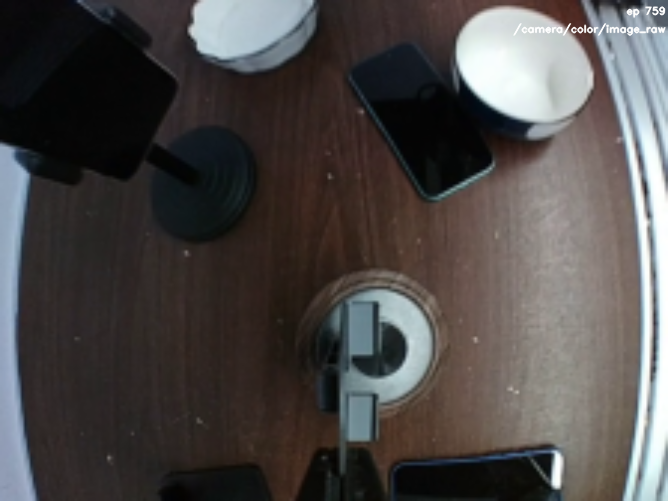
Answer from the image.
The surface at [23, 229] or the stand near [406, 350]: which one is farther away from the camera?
The farther one is the surface at [23, 229].
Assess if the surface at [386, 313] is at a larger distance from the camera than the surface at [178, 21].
No.
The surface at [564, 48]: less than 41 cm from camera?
Yes.
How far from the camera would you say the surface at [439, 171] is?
30.9 cm, roughly.
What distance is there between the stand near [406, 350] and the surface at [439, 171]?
Best guess: 15.7 cm.
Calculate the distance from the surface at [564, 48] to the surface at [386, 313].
About 26.0 cm apart.
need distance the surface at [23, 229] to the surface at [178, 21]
The distance is about 33.8 cm.
